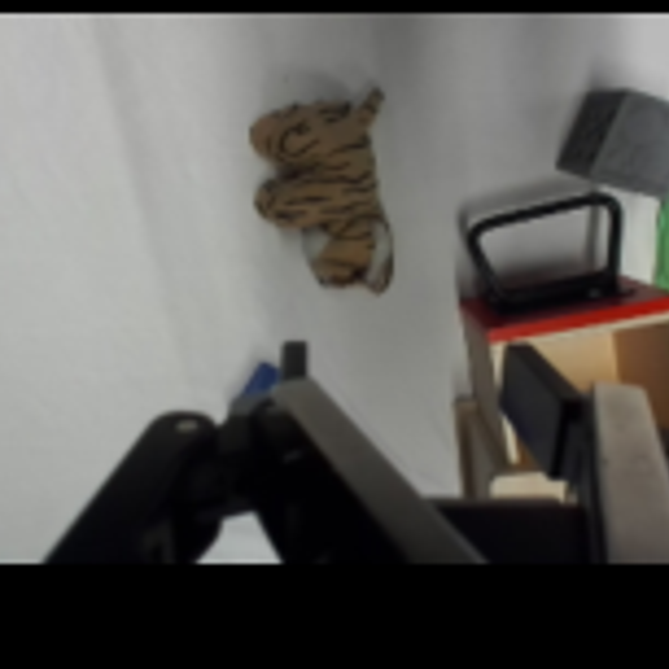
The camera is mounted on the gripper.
Is the separation between the spot at pixel [124, 120] and the camera under 6 inches? Return a boolean. False
Depth of the tiger at [325, 194] from the viewer? 13.0 inches.
depth check: the spot at pixel [133, 413] vs the spot at pixel [212, 128], which is farther The spot at pixel [133, 413].
Looking at this photo, what's the depth of the spot at pixel [111, 185]? 15.2 inches.
